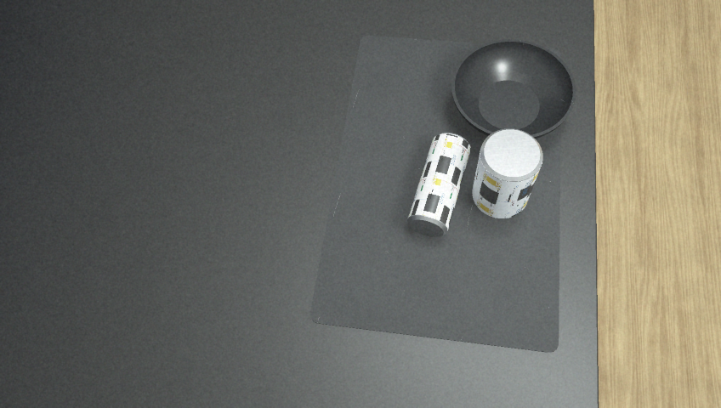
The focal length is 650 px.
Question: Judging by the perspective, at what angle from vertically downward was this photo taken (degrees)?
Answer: 27

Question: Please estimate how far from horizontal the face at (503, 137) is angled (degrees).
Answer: 0

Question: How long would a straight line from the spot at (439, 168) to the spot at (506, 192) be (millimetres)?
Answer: 94

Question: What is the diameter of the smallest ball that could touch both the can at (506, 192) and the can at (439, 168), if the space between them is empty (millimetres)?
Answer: 15

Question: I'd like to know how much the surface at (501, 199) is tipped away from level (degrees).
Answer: 90

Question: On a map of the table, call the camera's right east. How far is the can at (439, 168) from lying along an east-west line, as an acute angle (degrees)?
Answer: 72

